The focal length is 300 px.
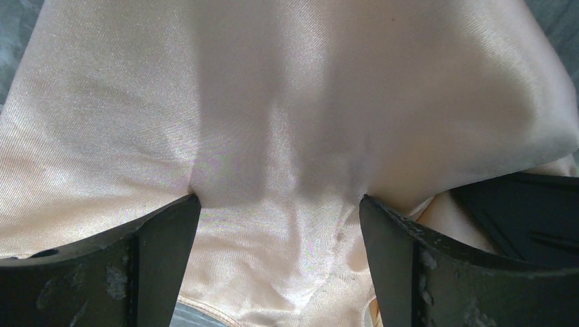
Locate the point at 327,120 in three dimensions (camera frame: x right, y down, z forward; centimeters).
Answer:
(1.6, -1.9, 12.1)

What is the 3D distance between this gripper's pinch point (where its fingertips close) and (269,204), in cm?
0.4

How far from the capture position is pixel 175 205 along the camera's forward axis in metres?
0.123

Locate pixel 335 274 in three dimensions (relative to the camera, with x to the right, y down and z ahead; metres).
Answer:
(0.030, 0.070, 0.189)

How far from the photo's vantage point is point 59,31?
99mm

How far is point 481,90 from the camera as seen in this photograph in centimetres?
11.0

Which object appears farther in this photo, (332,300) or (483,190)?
(332,300)

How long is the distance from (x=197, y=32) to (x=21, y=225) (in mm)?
144

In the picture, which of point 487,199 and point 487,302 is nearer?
point 487,302

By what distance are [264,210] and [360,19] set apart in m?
0.098

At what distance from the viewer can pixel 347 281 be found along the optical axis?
7.58 inches

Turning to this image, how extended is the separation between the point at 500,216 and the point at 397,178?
43mm

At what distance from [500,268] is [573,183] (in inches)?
2.83

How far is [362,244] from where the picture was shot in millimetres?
171

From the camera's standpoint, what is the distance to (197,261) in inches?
7.16

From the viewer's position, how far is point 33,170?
13.0cm

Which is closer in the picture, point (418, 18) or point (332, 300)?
point (418, 18)

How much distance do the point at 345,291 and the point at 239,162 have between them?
0.125m

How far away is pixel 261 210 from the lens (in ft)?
0.501

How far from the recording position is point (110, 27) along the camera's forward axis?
9.9 cm

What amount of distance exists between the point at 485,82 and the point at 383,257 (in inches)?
2.96

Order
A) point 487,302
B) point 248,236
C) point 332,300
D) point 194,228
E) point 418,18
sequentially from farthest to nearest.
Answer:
point 332,300 → point 248,236 → point 194,228 → point 418,18 → point 487,302

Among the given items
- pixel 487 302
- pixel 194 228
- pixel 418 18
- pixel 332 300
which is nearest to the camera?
pixel 487 302

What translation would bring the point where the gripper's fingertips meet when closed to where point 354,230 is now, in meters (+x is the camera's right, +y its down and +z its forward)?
(0.042, 0.019, 0.015)

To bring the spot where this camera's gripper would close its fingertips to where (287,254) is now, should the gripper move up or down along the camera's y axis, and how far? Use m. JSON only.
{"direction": "down", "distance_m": 0.036}

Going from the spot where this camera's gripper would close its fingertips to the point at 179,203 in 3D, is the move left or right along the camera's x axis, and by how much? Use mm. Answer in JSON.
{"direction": "left", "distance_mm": 41}

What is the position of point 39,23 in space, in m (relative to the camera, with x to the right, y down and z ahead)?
(-0.084, -0.048, 0.098)
